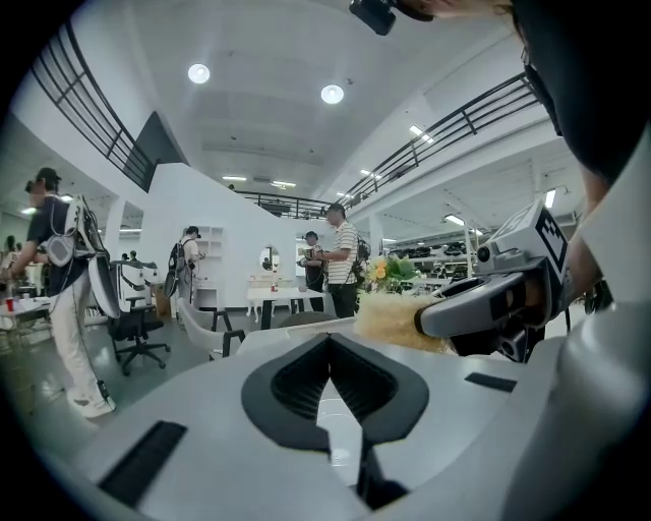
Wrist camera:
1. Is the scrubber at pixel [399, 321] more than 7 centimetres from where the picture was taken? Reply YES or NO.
YES
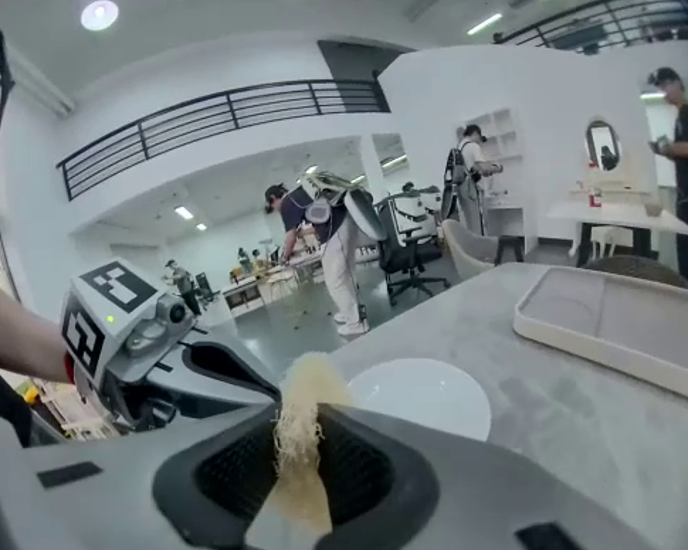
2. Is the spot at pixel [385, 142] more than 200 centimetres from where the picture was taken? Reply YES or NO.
YES
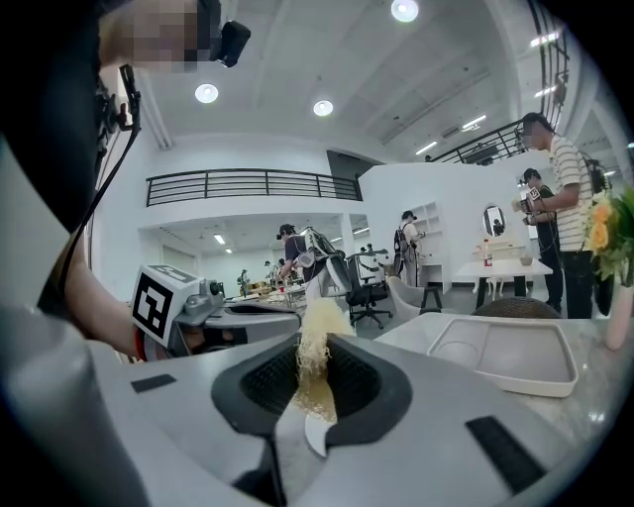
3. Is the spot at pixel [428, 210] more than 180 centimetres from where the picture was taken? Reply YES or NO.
YES
